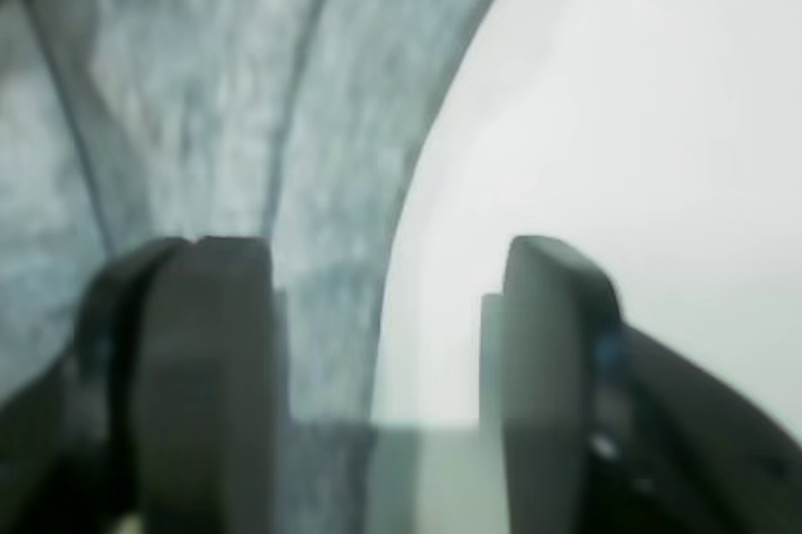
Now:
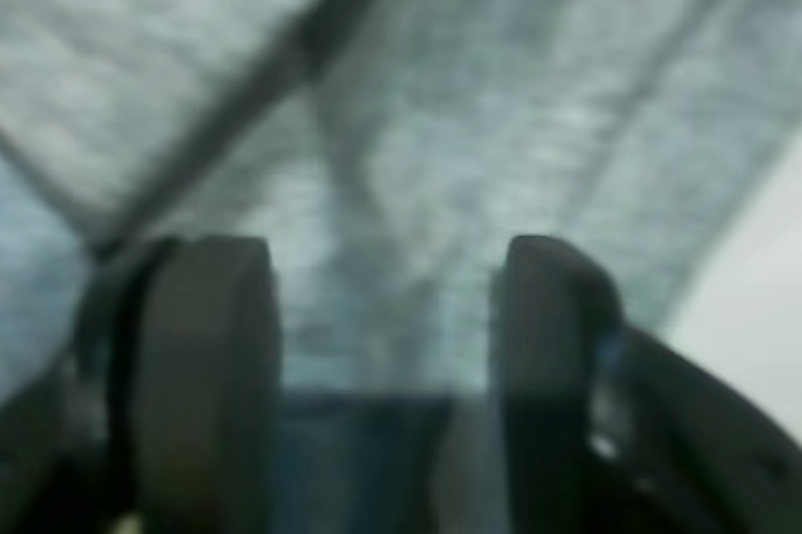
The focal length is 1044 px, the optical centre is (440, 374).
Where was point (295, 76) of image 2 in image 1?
out of view
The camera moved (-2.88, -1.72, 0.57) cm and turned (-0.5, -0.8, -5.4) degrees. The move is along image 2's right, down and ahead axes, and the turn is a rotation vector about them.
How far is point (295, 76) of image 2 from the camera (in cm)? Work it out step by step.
Same point in image 1: out of view, so can't triangulate
Estimated depth ≈ 11.0 cm
